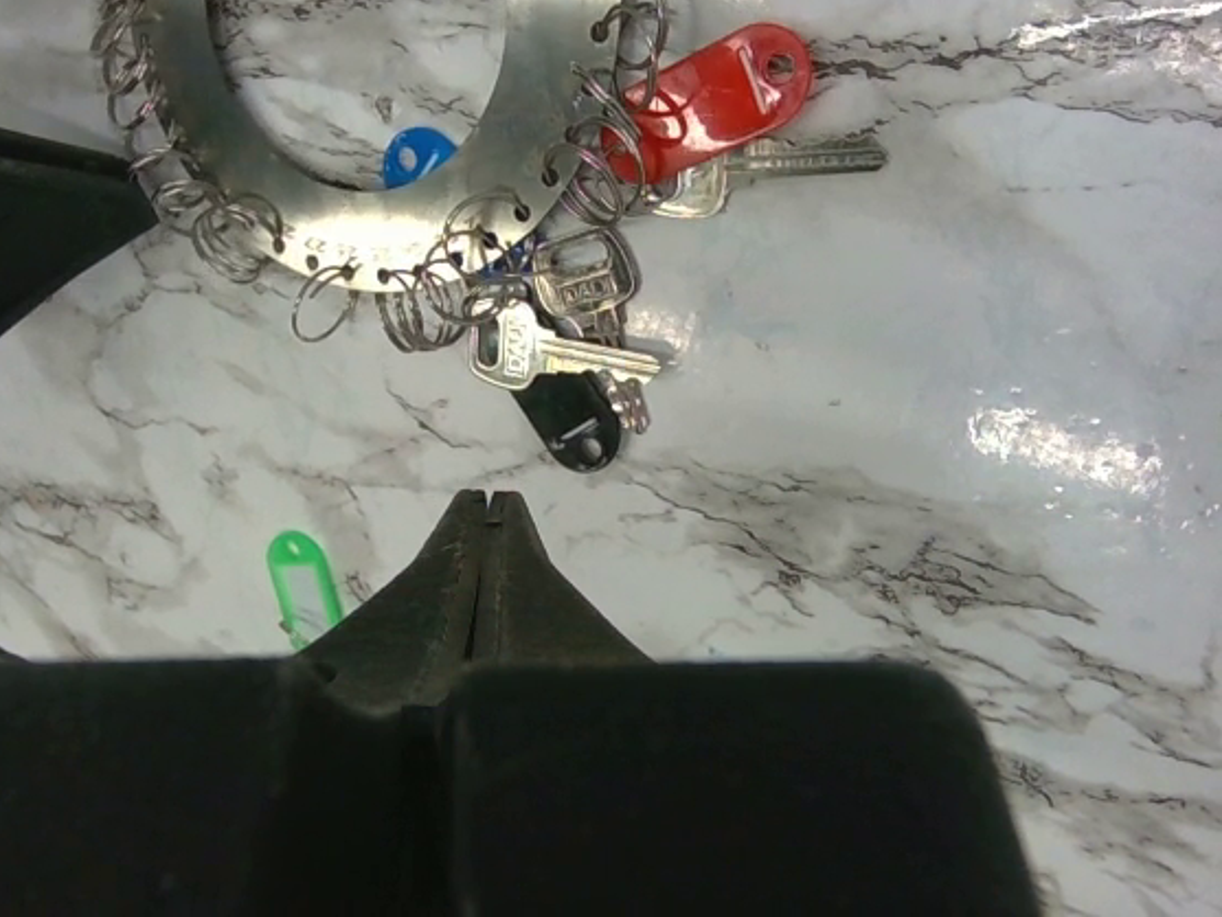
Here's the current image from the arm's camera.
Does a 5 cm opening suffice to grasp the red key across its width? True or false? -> True
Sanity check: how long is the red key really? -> 3.8 cm
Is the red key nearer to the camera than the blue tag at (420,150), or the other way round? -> The red key
